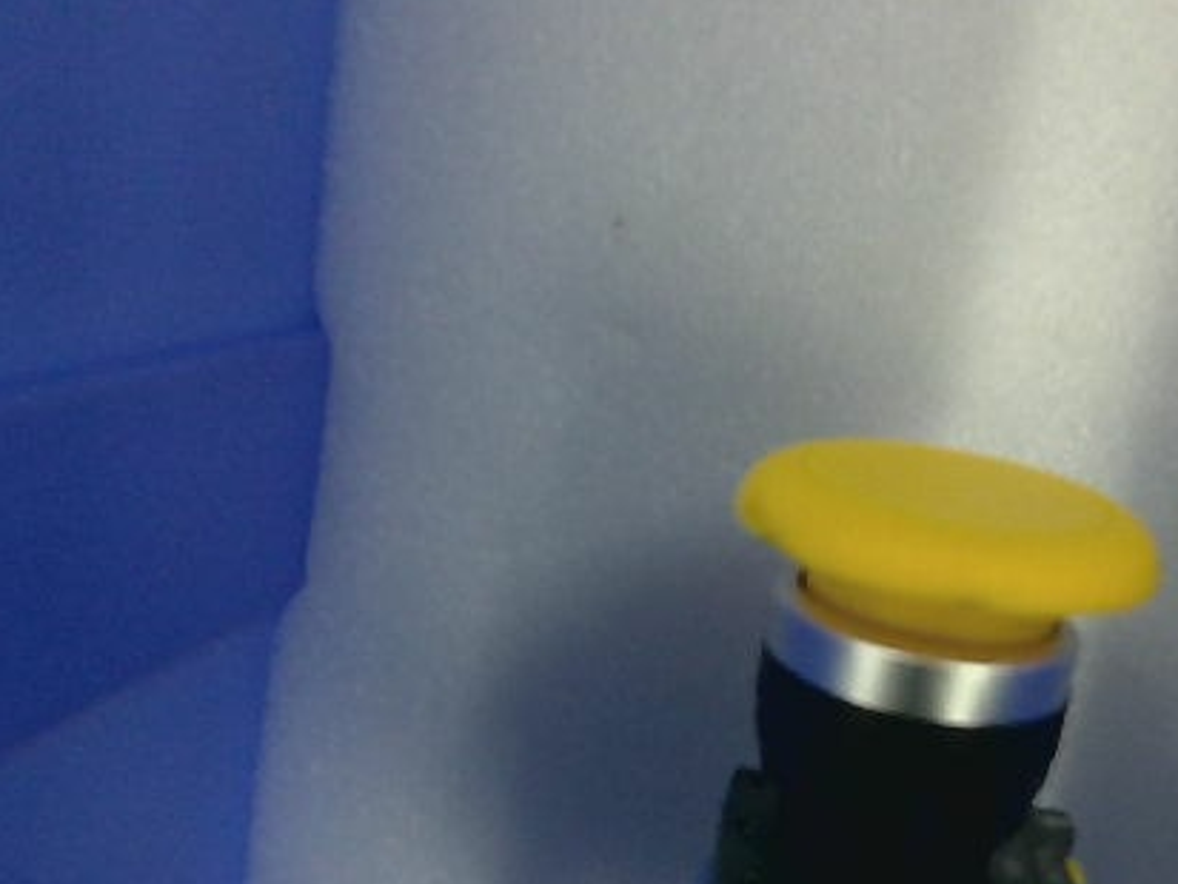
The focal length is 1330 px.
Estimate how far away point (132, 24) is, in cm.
13.2
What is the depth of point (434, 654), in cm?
19.4
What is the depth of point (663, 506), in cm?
18.5
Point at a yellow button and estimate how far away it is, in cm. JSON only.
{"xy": [922, 543], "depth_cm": 13.3}
